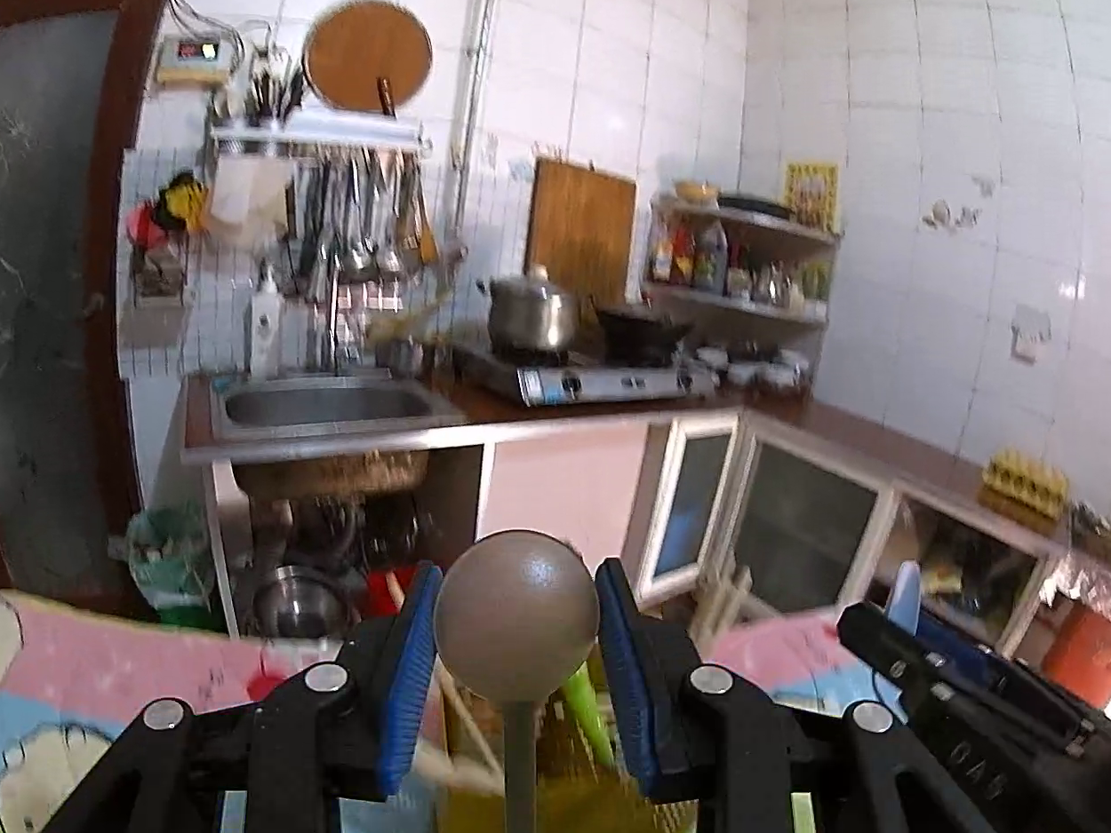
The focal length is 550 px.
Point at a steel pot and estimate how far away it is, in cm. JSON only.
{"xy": [531, 313], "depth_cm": 133.3}
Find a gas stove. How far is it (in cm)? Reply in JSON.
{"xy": [588, 374], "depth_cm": 134.1}
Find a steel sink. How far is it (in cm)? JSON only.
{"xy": [329, 404], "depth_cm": 117.0}
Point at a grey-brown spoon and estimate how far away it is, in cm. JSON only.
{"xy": [516, 622], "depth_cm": 10.3}
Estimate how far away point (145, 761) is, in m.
0.053
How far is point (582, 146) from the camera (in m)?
1.666
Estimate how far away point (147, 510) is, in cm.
131.1
